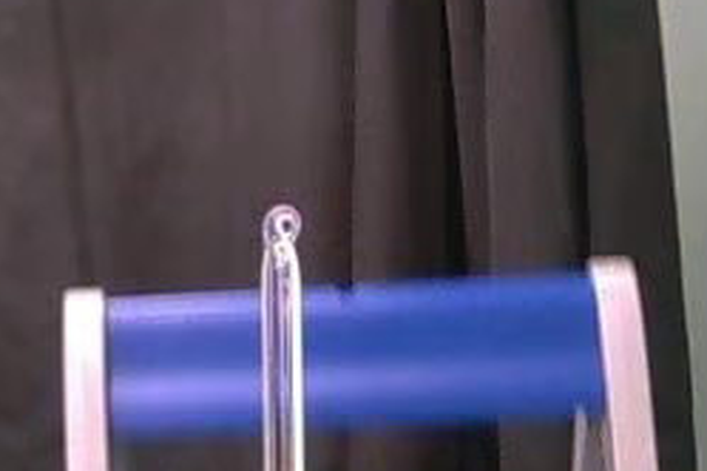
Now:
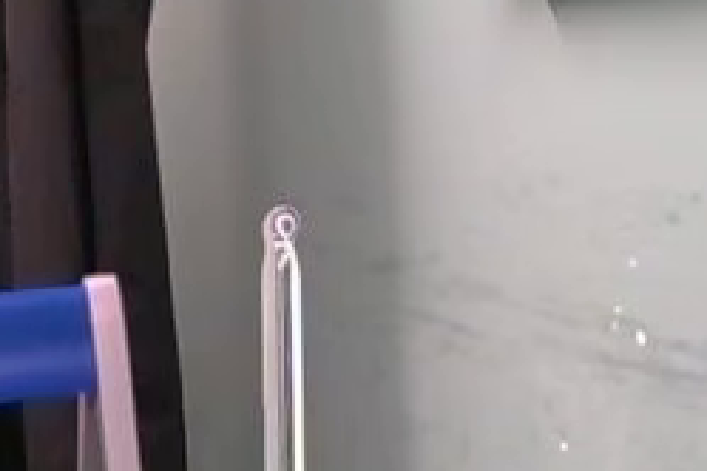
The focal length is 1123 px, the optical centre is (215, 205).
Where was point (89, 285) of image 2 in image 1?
[596, 271]
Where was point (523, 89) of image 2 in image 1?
out of view
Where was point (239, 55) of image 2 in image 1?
out of view
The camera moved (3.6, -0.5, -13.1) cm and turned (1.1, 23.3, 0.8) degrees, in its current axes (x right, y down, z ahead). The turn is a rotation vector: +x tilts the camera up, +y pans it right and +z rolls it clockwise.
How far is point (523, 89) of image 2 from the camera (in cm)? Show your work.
Same point in image 1: out of view, so can't triangulate
Depth by eye ~ 94.7 cm
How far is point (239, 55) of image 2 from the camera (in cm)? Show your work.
Same point in image 1: out of view, so can't triangulate
Depth by eye ~ 139.4 cm
